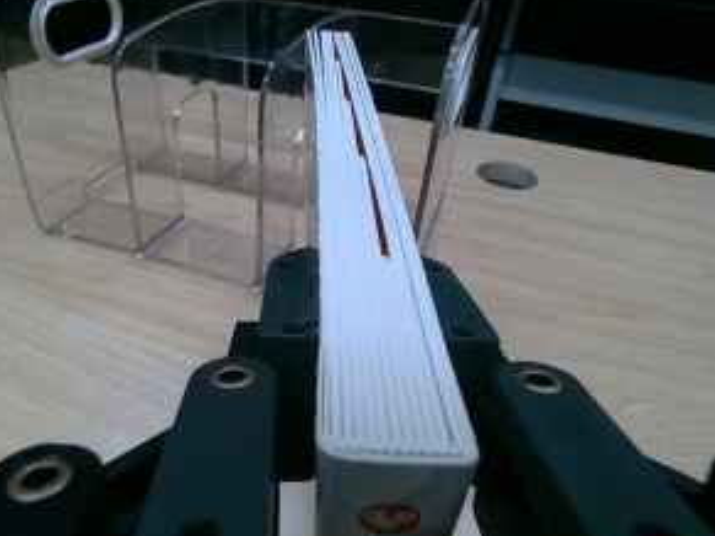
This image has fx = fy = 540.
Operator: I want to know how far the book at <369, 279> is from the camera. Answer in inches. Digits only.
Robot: 3.4
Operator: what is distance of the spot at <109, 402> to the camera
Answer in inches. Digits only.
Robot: 9.2
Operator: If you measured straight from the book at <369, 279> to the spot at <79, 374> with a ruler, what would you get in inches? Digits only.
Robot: 8.3
